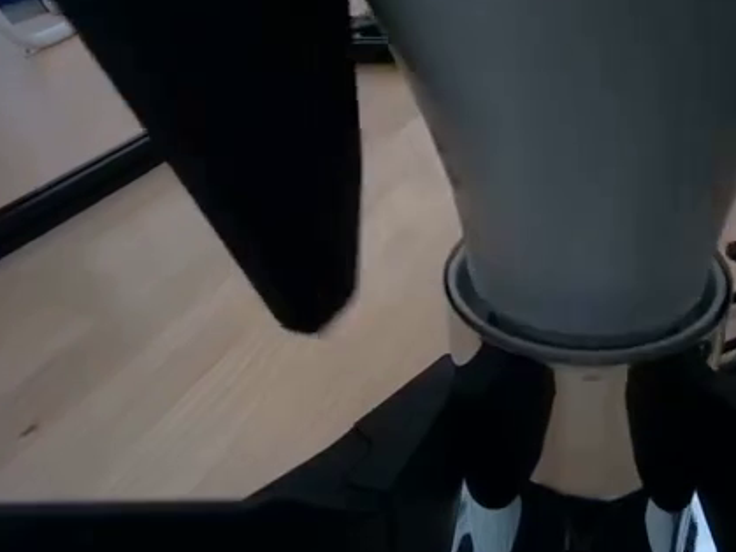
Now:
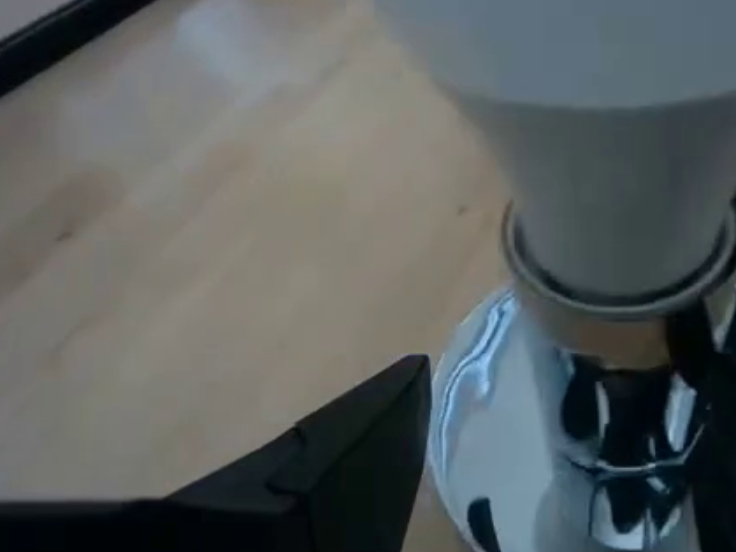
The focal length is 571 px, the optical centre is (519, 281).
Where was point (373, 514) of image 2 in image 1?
on the gripper
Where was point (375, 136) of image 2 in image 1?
[366, 318]
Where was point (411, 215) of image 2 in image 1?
hidden
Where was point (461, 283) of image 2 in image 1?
hidden
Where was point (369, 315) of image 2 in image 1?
hidden
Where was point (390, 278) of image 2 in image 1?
hidden
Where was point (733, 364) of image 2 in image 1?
on the gripper
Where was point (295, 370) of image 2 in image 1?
out of view
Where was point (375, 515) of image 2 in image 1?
on the gripper
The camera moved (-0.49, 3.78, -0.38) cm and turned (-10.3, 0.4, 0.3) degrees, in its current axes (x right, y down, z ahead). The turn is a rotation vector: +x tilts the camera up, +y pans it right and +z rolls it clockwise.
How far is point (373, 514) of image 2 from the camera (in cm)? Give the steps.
Match in image 1: it moves with the camera, so can't triangulate
Depth ~ 7.5 cm
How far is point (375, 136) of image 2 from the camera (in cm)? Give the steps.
Match in image 1: (366, 318)
Lens distortion: small
Without the rotation = (366, 318) rotated by (10.3, -0.4, -0.3) degrees = (361, 216)
Shift in y = 216 - 136 = 80 px
Pixels from centre = 216 - 281 = -65 px
Depth = (focal length * move down - pixels from centre * move ahead) / shift = (571 * 3.78 - (-65) * (-0.38)) / 80 = (2158.38 - 24.7) / 80 = 2133.68 / 80 = 26.7 cm
